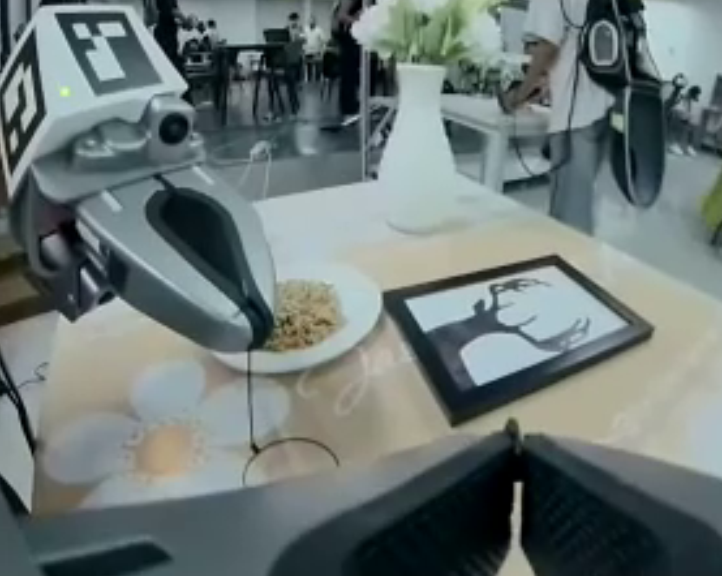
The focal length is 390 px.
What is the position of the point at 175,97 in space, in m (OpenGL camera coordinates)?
(-0.109, 0.100, -0.215)

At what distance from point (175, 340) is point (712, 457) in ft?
1.423

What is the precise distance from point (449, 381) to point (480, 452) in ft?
0.606

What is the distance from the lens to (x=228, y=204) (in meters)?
0.239

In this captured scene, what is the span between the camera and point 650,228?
2277 mm

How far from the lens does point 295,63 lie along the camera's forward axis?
3.800m

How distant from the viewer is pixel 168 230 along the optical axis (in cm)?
20.6

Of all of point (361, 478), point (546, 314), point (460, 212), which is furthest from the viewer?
point (460, 212)

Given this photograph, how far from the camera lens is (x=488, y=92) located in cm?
205.6

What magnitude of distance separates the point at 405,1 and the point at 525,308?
0.365 meters

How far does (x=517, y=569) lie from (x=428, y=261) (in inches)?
12.78

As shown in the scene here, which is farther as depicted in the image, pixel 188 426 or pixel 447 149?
pixel 447 149

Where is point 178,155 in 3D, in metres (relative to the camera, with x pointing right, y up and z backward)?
(-0.106, 0.070, -0.225)

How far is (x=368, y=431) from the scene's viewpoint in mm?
268

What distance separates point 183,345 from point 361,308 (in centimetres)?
15.5

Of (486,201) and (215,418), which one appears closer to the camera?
(215,418)

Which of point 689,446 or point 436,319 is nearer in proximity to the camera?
point 689,446

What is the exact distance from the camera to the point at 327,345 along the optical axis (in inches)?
13.05

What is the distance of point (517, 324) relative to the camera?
0.325 m

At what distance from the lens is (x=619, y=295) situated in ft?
1.149

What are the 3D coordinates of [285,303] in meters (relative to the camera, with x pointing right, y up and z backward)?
(-0.066, -0.014, -0.366)

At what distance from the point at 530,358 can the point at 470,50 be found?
0.333m

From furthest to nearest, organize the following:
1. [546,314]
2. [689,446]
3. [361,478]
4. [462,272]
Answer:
[462,272], [546,314], [689,446], [361,478]
